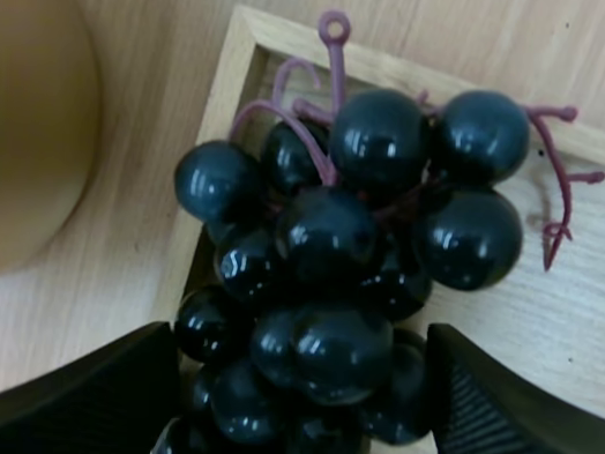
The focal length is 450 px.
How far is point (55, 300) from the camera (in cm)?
16.0
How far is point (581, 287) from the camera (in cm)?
13.3
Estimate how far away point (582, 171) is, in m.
0.125
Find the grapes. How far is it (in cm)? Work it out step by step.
Location: (349, 261)
Edge pixels: (293, 200), (358, 272)
Size in pixels = √((358 − 293)² + (272 − 200)²) = 97 px
Actual size ≈ 1.9 cm
Distance from the camera = focal length × actual size / size in pixels = 450 × 1.9 / 97 = 8.8 cm
